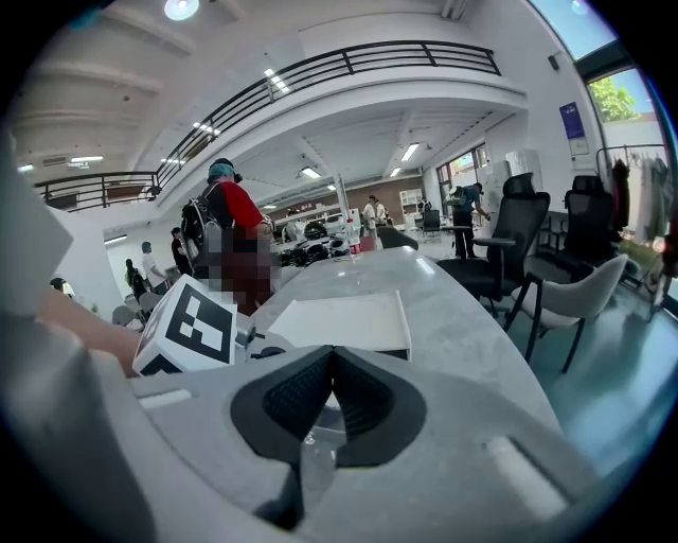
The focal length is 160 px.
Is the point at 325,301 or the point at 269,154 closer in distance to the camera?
the point at 325,301

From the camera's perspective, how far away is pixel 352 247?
2.778 feet

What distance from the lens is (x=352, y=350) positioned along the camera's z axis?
95 millimetres

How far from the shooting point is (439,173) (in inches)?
160.55

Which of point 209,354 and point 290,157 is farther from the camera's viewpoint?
point 290,157

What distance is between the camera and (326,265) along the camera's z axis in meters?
0.908

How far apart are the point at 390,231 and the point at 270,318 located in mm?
1087

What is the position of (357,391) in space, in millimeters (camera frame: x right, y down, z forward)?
(11, 69, 76)

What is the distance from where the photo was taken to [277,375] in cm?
6.4

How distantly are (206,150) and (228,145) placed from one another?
487 millimetres

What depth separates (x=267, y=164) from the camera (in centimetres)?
301.0

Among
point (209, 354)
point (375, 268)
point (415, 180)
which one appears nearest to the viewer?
point (209, 354)

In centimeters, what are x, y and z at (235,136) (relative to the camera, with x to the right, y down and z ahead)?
(-151.3, -196.7, 174.2)

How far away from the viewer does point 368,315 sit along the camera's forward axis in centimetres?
27.5

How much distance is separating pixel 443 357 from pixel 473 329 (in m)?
0.099

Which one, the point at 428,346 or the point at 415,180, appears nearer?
the point at 428,346

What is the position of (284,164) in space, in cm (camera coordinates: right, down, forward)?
(-122.0, -238.5, 323.4)

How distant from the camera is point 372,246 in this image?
9.095 ft

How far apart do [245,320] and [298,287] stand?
0.545 meters

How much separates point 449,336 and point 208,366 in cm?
35.4

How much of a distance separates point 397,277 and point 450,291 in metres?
0.194

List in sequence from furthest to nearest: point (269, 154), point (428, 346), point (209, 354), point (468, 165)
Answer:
point (468, 165)
point (269, 154)
point (428, 346)
point (209, 354)

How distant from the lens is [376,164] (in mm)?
4298
